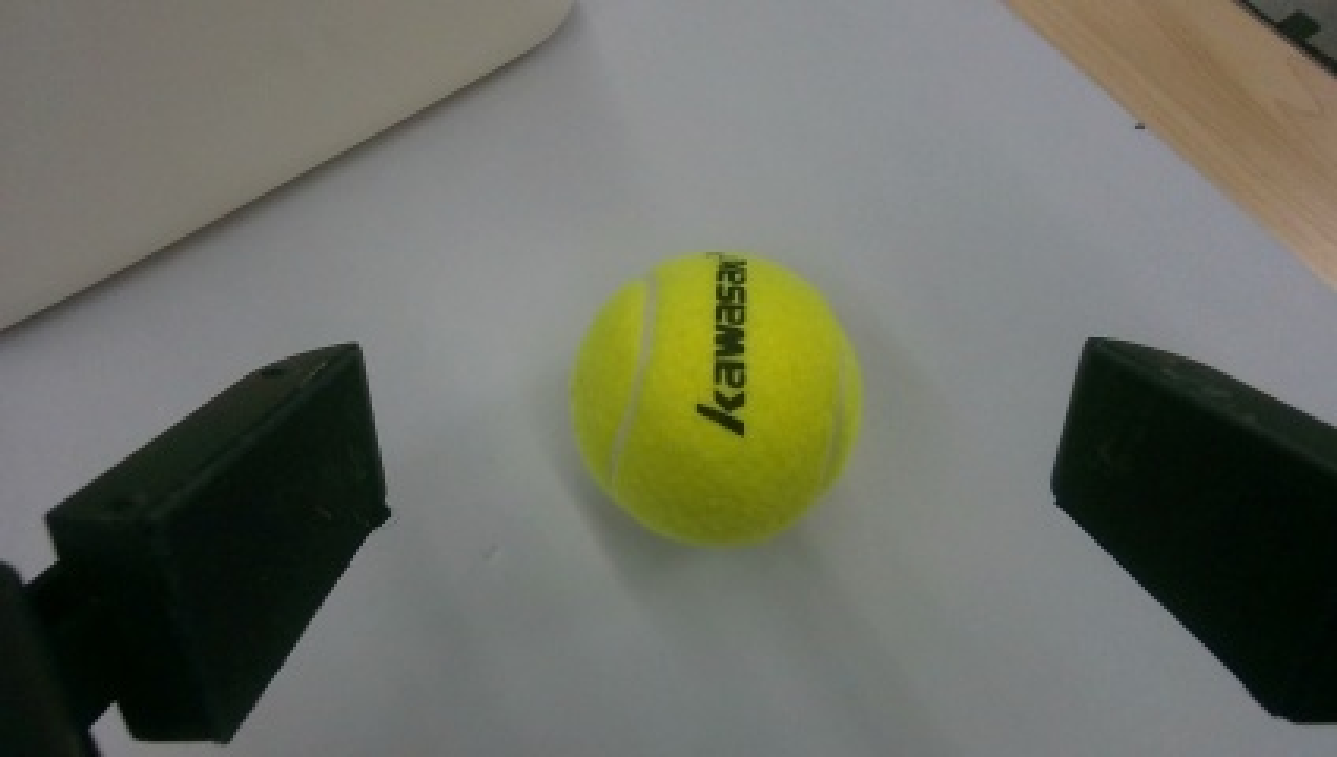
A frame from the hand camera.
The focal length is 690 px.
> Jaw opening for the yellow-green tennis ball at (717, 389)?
6.2 centimeters
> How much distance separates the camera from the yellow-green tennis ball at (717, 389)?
13.2 centimeters
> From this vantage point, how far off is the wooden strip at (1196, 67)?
26.7 centimeters
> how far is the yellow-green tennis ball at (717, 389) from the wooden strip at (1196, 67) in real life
27.0 centimeters
